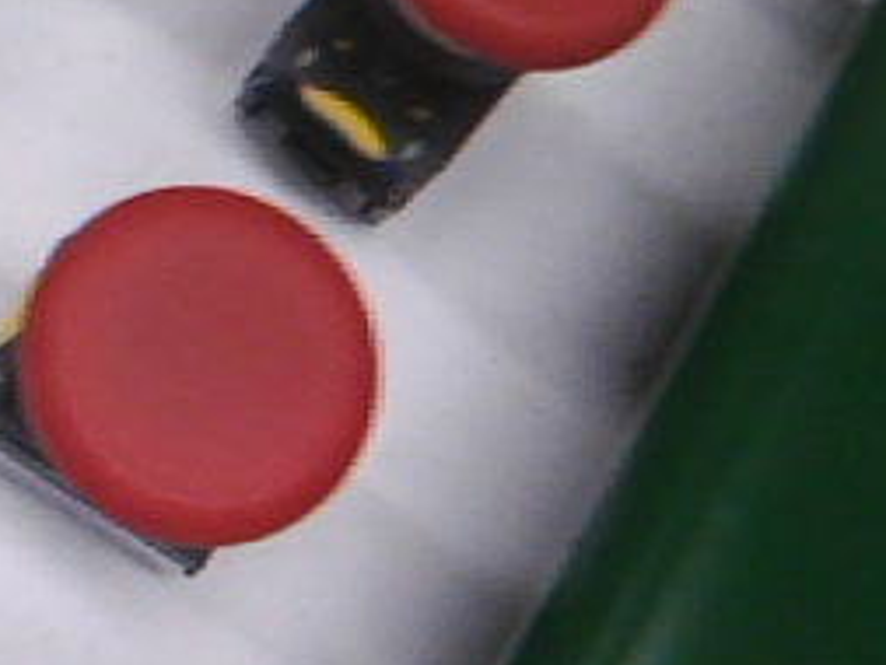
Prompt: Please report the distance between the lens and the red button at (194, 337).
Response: That's 17.8 centimeters.

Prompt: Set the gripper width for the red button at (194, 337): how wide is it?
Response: roughly 3.8 centimeters

